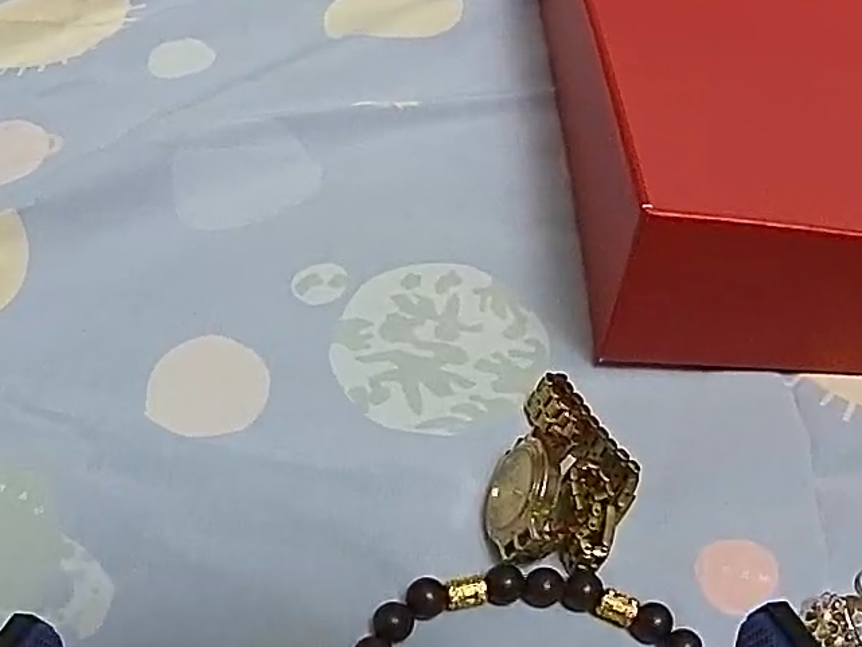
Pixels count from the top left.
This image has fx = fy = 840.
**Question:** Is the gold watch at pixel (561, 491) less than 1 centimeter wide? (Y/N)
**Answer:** N.

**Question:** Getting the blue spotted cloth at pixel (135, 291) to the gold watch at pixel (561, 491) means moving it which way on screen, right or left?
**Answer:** right

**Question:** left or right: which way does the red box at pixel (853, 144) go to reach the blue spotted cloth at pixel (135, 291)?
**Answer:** left

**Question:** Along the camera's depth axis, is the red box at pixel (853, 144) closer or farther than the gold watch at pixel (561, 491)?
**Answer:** farther

